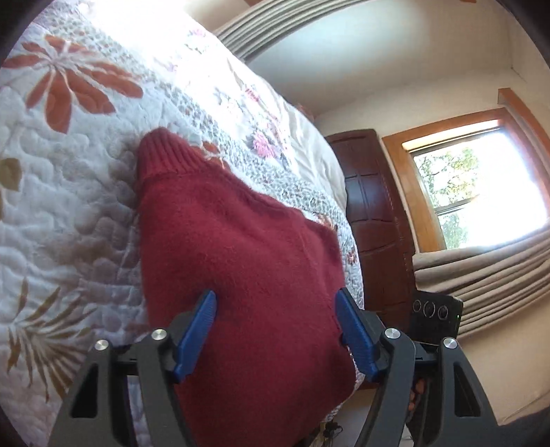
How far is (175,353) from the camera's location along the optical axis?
63mm

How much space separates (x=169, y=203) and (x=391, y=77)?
7.705 feet

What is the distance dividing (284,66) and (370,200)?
4.400ft

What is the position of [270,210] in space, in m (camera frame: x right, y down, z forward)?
(-0.004, -0.013, 0.217)

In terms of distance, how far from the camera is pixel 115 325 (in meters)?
0.118

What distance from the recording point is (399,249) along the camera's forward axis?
114.3cm

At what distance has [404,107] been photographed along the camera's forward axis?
1503 mm

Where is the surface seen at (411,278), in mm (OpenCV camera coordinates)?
(798, 309, 1041)

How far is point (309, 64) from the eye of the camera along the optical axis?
1481 mm

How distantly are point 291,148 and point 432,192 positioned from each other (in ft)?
3.737

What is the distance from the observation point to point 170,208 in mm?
148

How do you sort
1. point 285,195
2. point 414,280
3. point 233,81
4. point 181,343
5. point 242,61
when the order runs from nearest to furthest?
point 181,343, point 285,195, point 233,81, point 414,280, point 242,61

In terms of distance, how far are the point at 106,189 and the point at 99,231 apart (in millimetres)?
35

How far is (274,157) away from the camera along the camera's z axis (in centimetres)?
82.1

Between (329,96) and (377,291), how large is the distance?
1829 millimetres

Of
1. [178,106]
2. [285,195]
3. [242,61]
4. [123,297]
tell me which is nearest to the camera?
[123,297]

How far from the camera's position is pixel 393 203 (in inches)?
50.29

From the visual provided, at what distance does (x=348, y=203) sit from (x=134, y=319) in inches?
55.63

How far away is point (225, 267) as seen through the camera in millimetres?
142

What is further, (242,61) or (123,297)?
(242,61)

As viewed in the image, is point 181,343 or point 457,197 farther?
point 457,197

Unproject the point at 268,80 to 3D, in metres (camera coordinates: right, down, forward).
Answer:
(-0.058, -1.300, 1.636)

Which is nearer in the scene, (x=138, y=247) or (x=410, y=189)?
(x=138, y=247)
